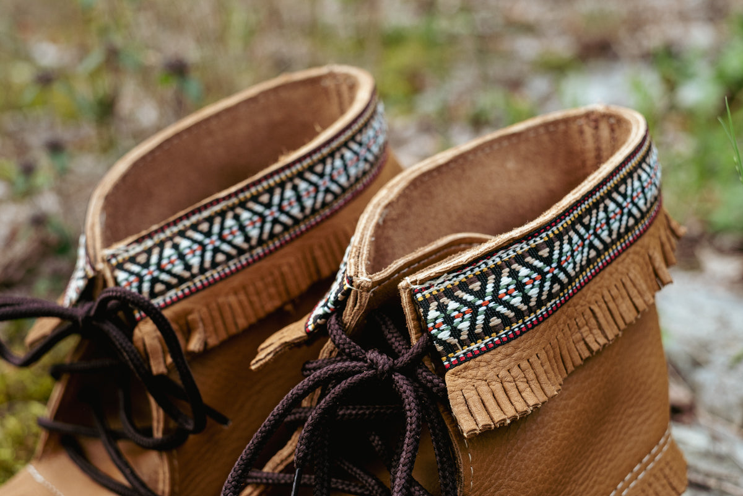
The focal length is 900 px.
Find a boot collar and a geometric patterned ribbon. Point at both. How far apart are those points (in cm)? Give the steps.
Boot collar: at (523, 257), depth ≈ 25.1 cm
Geometric patterned ribbon: at (251, 217), depth ≈ 30.3 cm
Gap in the image plane ≈ 8.4 cm
Depth gap = 30.3 - 25.1 = 5.2 cm
Total distance = sqrt(gap in the image plane^2 + depth gap^2) = sqrt(8.4^2 + 5.2^2) = 9.9 cm
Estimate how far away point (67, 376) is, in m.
0.323
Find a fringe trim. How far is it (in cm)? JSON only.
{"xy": [563, 336], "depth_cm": 26.3}
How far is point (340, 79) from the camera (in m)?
0.367
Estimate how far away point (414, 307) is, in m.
0.249
